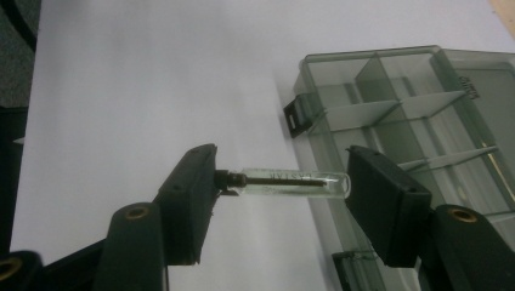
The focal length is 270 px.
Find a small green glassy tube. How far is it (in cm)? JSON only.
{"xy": [256, 181], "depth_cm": 8.5}
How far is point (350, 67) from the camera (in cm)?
22.6
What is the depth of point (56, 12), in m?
0.23
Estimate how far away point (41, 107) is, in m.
0.20
